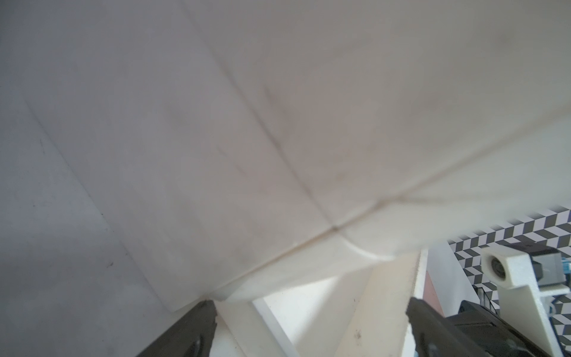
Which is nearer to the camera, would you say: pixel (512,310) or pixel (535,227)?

pixel (512,310)

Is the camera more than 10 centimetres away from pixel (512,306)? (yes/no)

yes

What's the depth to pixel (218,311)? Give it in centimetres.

14.2 centimetres

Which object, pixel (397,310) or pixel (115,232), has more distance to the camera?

pixel (397,310)

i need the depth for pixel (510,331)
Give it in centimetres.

18.7 centimetres

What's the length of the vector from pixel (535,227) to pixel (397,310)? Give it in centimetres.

59.3 centimetres

